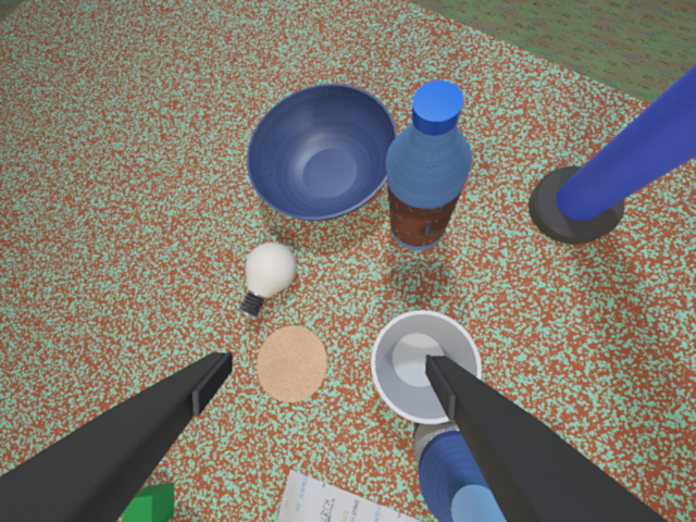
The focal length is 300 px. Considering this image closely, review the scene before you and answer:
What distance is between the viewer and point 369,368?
0.343 meters

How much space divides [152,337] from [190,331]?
0.054m

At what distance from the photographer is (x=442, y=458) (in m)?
0.217

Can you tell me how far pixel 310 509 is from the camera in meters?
0.315

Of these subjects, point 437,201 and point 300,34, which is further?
point 300,34

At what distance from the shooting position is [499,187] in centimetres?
37.4

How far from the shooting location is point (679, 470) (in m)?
0.278

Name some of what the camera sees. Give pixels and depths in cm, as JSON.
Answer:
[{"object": "cube", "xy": [151, 505], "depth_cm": 31.0}, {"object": "coaster", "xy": [291, 363], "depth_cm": 35.4}, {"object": "bowl", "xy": [321, 151], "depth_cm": 42.4}, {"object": "cup", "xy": [408, 361], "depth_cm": 33.4}, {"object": "bulb", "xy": [266, 275], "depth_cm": 33.4}, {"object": "bottle", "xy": [451, 475], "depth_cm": 20.4}]

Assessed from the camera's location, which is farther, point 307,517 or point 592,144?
point 592,144

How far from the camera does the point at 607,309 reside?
1.052 feet

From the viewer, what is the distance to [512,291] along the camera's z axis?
0.340m

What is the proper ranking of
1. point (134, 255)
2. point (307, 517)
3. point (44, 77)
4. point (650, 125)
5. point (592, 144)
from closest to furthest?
1. point (650, 125)
2. point (307, 517)
3. point (592, 144)
4. point (134, 255)
5. point (44, 77)

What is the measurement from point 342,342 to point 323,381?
0.048 m

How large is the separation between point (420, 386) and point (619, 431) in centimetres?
18.8

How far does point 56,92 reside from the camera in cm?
55.1

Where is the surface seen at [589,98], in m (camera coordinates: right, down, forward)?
(0.307, -0.206, 0.386)

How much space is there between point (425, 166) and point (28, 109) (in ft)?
2.446

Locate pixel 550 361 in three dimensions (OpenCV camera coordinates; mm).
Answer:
(211, 105, 316)
